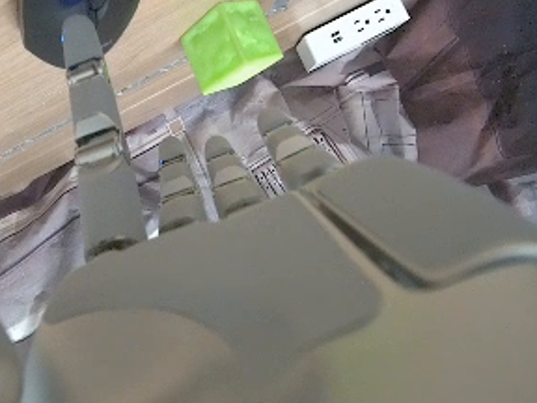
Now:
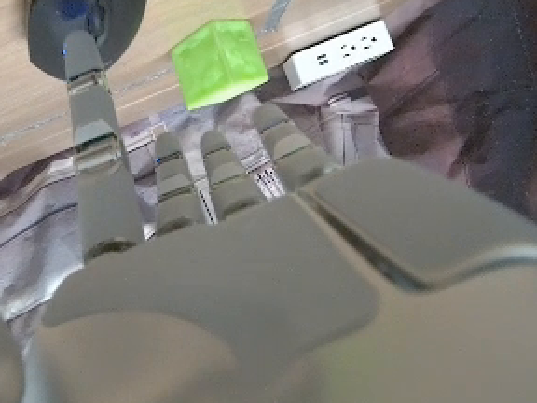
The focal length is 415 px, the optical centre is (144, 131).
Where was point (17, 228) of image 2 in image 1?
[43, 235]
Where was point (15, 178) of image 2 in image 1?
[38, 185]
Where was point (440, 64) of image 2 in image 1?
[460, 30]
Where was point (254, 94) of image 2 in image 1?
[269, 79]
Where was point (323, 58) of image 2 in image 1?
[337, 36]
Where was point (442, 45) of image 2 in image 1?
[460, 11]
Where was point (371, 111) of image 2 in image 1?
[392, 84]
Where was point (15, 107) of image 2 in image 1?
[32, 109]
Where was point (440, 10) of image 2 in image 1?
out of view
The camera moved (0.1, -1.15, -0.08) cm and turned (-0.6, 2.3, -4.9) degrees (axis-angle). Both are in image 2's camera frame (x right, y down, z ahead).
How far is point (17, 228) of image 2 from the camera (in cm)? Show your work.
In image 1: (43, 235)
Lens distortion: small, but non-square pixels can throw off triangulation
Depth by eye: about 73.3 cm
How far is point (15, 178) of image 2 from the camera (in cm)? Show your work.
In image 1: (38, 185)
Lens distortion: small
Corrected for the turn = (38, 185) rotated by (0.6, -2.3, 4.9) degrees = (16, 171)
Parallax in y = 171 - 178 = -7 px, too small to triangulate
Depth by eye: about 76.4 cm
